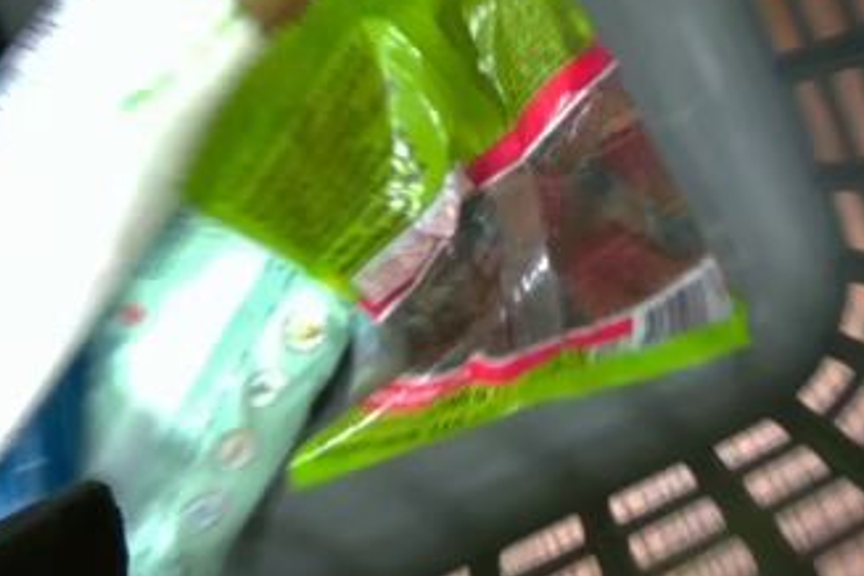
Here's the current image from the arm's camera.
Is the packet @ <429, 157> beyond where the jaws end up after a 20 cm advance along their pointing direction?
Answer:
No
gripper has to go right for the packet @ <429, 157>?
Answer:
No
